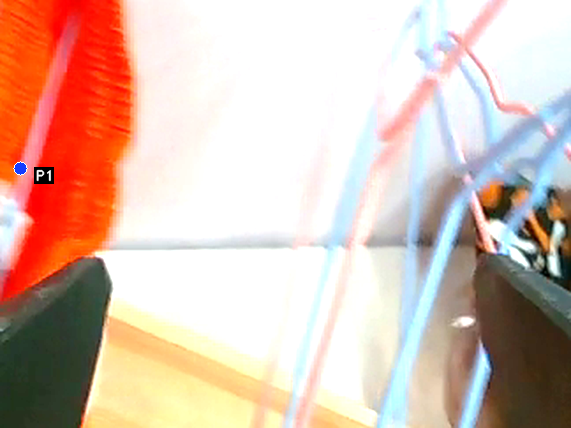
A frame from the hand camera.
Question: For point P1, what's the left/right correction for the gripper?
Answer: 4.9 inches to the left.

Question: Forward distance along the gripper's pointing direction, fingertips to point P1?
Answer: 5.2 inches.

